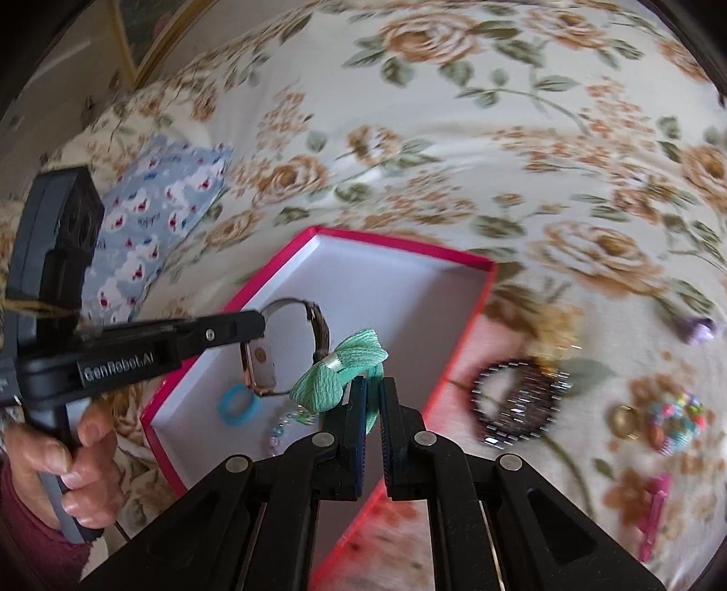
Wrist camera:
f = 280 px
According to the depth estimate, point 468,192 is 32cm from the camera.
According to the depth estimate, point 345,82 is 37cm from the camera.
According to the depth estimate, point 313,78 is 38cm from the camera.
